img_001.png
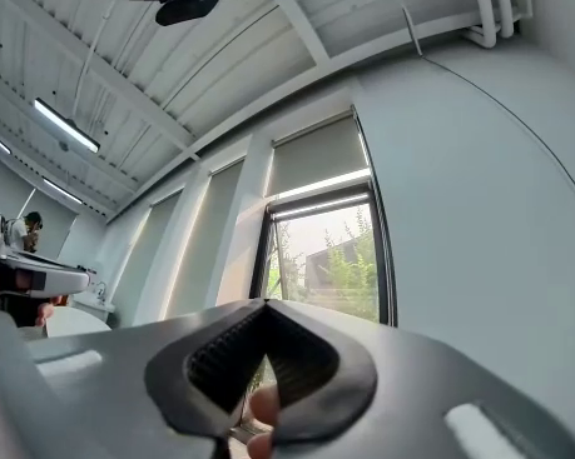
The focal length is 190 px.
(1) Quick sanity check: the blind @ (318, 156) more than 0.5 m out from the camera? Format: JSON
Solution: {"value": true}
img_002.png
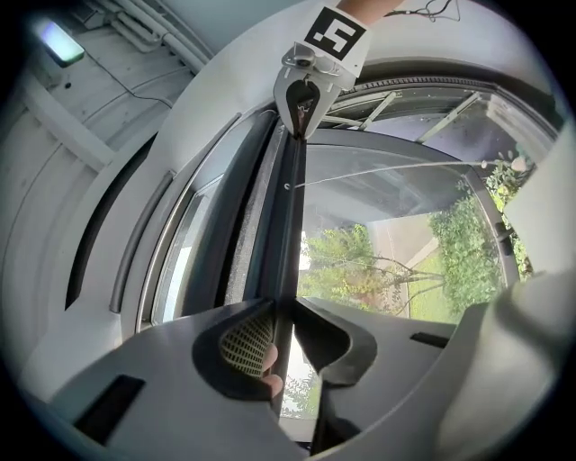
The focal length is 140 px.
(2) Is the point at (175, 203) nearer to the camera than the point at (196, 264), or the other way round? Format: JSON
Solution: {"value": "point at (196, 264)"}
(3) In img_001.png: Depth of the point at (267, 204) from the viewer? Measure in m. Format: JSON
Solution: {"value_m": 1.33}
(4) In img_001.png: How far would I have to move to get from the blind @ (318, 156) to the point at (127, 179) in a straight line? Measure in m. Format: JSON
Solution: {"value_m": 3.51}
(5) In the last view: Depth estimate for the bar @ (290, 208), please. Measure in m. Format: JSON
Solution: {"value_m": 0.14}
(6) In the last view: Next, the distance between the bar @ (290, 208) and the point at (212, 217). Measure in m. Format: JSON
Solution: {"value_m": 0.09}
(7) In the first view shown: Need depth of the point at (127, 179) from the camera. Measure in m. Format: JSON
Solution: {"value_m": 2.70}
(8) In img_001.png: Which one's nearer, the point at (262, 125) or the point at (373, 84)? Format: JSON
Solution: {"value": "point at (373, 84)"}
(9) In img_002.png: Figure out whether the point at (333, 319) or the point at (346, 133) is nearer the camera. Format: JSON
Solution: {"value": "point at (333, 319)"}
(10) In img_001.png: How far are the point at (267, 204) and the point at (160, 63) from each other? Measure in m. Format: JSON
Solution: {"value_m": 1.65}
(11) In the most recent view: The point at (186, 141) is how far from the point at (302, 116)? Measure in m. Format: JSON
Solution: {"value_m": 0.56}
